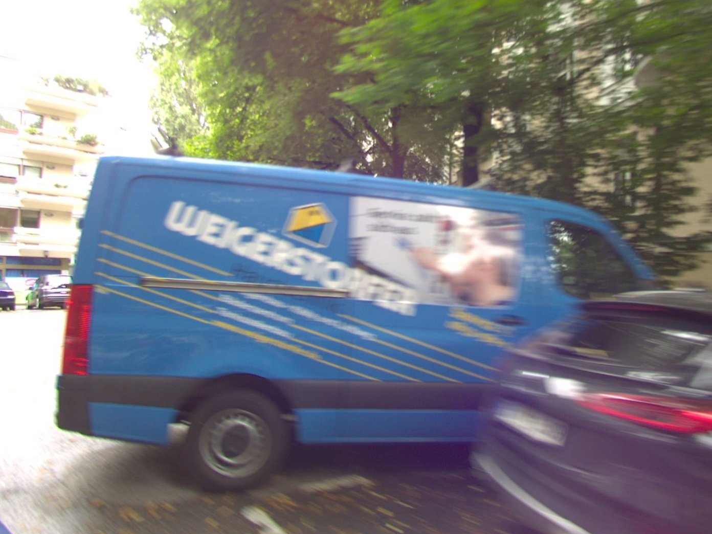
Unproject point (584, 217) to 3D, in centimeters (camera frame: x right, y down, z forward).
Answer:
(189, -40, 412)

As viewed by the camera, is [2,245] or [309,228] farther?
[2,245]

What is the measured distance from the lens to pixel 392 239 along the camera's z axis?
12.4 feet

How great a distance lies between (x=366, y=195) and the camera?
3.82m

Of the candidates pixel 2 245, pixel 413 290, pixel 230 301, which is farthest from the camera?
pixel 2 245

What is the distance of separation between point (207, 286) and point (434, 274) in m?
1.61

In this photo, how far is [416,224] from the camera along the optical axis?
151 inches

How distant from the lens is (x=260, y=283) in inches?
141

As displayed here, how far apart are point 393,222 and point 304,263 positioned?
0.73m

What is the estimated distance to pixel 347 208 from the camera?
377 centimetres

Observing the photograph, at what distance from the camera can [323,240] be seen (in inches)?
145

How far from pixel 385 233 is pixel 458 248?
1.89 feet

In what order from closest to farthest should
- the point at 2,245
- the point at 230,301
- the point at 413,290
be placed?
the point at 230,301 < the point at 413,290 < the point at 2,245

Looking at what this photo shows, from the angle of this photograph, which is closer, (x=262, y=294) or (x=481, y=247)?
(x=262, y=294)

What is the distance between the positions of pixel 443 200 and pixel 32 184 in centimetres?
3201

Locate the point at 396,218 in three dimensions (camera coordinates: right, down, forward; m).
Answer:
(0.31, -0.35, 3.82)

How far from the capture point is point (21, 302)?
30.4 m

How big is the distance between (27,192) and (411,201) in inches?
1244

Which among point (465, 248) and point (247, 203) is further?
point (465, 248)

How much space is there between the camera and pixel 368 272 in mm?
3710

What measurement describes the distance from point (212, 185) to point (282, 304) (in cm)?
95

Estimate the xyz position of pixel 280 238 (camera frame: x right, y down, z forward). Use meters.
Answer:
(-0.53, -0.20, 3.66)

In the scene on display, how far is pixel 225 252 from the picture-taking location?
3570 mm
